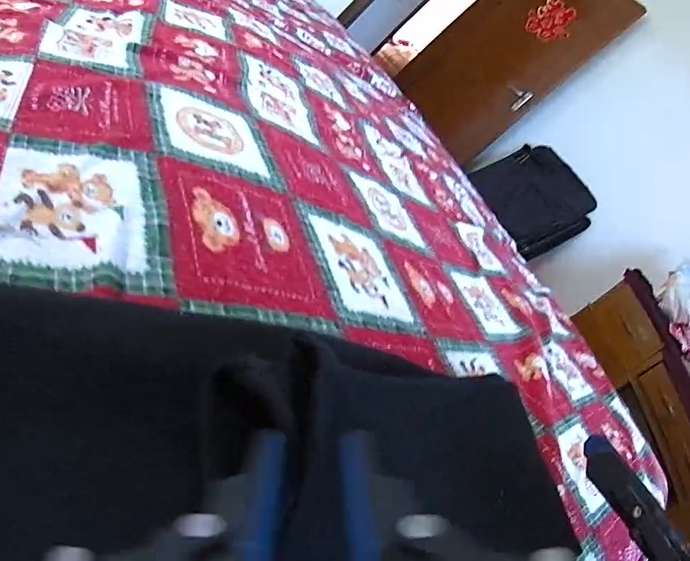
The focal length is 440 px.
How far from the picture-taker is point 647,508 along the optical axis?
0.493 ft

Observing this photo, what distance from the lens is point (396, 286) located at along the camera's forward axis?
0.32 metres

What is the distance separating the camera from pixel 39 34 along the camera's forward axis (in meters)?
0.23

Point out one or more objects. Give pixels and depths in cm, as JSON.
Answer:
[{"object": "wooden cabinet", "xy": [649, 374], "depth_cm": 125.1}]

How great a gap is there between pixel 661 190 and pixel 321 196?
223.4cm

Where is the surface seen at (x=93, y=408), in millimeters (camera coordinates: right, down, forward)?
(-74, 36, 108)

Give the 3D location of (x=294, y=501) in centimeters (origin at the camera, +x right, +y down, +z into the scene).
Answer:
(-1.7, 7.6, 13.5)

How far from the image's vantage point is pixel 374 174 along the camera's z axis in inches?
18.40

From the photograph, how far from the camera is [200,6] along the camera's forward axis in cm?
45.1

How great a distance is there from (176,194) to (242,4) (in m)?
0.63

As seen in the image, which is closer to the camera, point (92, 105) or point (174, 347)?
point (174, 347)

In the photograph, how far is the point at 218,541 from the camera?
6.5 cm

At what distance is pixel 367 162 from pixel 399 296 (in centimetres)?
22.1

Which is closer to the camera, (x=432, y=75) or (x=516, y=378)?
(x=516, y=378)

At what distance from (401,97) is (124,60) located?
788 millimetres

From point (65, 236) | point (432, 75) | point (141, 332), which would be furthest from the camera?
point (432, 75)

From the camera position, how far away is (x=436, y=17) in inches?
158.35

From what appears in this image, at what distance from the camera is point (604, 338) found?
1.39 metres
